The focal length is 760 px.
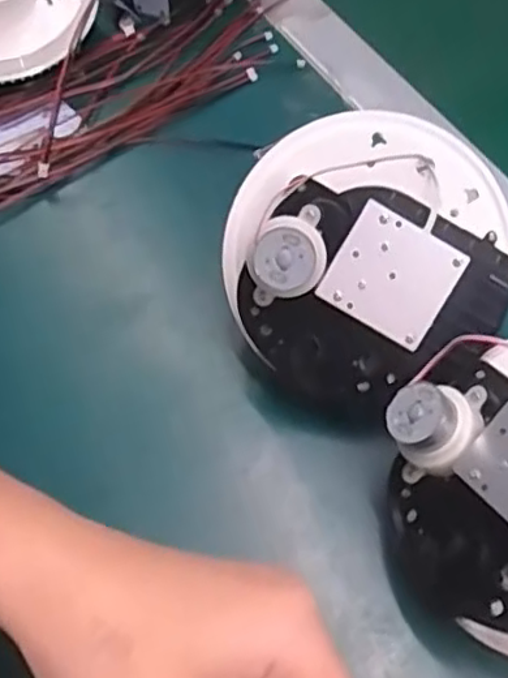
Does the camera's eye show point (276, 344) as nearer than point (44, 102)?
Yes

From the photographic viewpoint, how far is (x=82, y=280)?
1.283 ft

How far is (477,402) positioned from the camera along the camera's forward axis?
293 mm

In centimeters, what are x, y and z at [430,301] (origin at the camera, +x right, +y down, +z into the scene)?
(7.1, -1.5, 30.4)

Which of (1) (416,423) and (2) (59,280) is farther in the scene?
(2) (59,280)

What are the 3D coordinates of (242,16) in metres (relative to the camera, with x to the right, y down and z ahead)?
(-0.007, -0.208, 0.481)

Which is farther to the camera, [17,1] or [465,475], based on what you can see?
[17,1]

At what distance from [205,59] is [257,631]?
1.181 ft

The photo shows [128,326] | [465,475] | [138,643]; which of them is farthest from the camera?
[128,326]

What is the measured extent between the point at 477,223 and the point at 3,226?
24.6 centimetres

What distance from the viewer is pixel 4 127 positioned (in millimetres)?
435

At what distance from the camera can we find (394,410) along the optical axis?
0.285m

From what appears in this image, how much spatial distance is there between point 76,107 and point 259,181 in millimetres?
159

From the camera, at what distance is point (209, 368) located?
1.198ft

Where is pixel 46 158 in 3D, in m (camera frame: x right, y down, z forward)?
(-0.113, -0.099, 0.417)

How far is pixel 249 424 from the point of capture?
35.2cm

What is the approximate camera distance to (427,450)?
0.281 meters

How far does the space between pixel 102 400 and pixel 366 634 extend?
0.158 metres

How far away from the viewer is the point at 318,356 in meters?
0.324

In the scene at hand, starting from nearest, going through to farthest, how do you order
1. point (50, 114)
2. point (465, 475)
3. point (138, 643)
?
1. point (138, 643)
2. point (465, 475)
3. point (50, 114)

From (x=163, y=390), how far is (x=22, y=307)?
0.086 metres

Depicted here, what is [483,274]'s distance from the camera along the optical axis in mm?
320

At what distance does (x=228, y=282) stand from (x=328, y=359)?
0.187 ft
